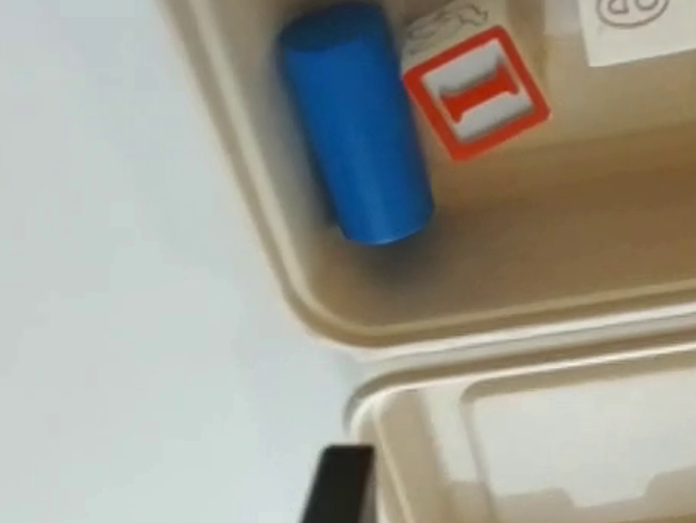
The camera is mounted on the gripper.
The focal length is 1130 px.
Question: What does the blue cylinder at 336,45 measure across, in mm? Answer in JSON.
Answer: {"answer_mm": 28}

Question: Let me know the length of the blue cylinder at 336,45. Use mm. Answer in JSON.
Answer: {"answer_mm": 64}

